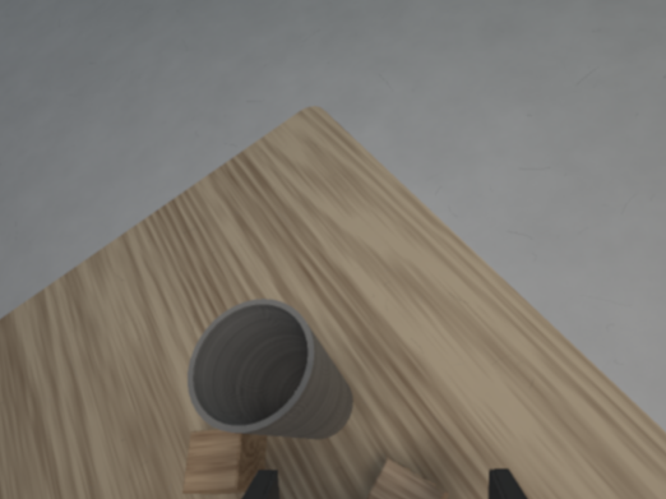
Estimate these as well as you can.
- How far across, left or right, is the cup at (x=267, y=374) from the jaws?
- 7.1 centimeters to the left
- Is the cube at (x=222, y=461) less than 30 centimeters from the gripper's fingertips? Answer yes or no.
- yes
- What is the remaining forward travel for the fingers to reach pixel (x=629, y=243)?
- around 17.1 centimeters
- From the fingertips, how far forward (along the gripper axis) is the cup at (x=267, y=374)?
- around 12.6 centimeters
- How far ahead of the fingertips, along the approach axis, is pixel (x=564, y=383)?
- around 12.3 centimeters
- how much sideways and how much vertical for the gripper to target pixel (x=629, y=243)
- 16.9 centimeters to the right, 6.7 centimeters up
